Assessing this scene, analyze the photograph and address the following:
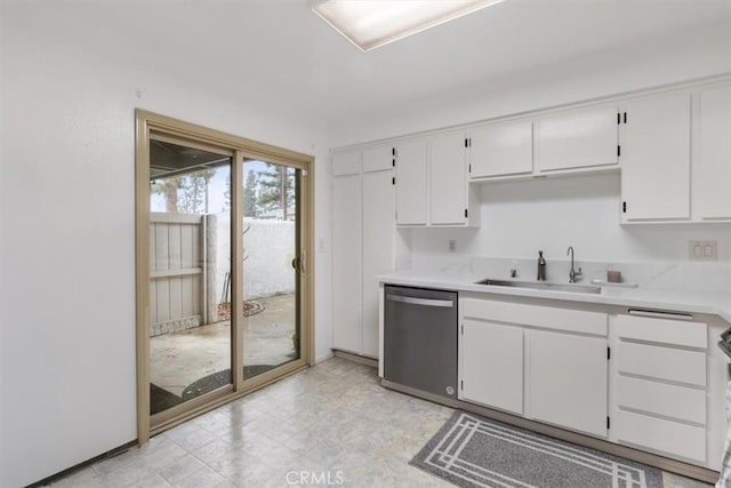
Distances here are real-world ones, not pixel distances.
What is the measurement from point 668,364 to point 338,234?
278cm

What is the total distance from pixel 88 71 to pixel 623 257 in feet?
12.2

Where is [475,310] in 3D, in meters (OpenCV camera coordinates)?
(0.82, 0.49, 2.57)

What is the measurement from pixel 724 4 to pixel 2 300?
401 centimetres

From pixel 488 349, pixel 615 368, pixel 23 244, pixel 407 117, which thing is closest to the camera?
pixel 23 244

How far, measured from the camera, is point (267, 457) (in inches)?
82.4

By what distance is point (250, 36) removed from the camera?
2.06m

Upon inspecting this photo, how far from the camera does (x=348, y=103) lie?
10.3ft

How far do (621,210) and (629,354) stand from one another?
3.09 ft

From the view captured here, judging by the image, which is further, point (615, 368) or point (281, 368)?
point (281, 368)

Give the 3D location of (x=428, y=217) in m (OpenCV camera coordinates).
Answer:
(0.58, -0.24, 3.14)

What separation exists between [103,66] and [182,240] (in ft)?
3.91

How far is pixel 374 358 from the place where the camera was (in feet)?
11.5

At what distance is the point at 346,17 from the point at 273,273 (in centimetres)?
226

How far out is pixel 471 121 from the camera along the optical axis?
2.85 metres

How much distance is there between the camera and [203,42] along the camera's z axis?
2125 millimetres

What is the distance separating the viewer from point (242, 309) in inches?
117

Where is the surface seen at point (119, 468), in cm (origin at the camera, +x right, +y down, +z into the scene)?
(-142, 129, 199)

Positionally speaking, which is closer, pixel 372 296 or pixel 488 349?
pixel 488 349

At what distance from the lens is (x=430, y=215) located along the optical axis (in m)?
3.14

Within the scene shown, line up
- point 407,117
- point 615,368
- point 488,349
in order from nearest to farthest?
point 615,368, point 488,349, point 407,117

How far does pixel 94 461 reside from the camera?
2.03 m

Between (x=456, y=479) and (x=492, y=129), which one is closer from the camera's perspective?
(x=456, y=479)
